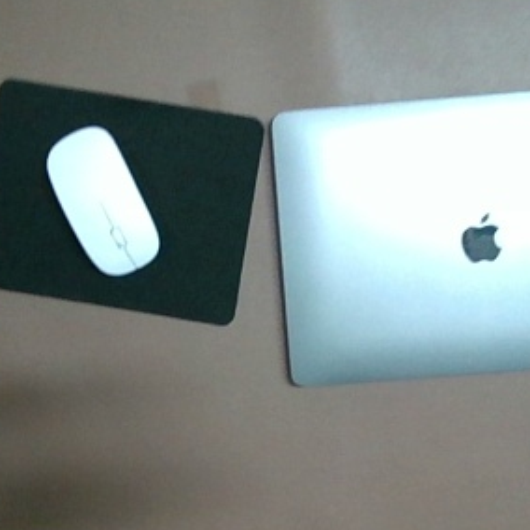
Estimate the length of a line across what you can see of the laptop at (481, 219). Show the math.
Physical size ≈ 21.0 cm
Edge pixels: (472, 97), (493, 371)
Apparent size = √((493 - 472)² + (371 - 97)²) = 275 px
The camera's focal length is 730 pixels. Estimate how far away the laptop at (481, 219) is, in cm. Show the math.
Depth = focal length × physical size / apparent size = 730 × 21.0 / 275 = 55.7 cm
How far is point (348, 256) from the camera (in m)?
0.559
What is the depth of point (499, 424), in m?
0.582
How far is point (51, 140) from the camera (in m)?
0.556
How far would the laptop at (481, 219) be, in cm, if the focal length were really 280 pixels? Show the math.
Depth = focal length × physical size / apparent size = 280 × 21.0 / 275 = 21.4 cm
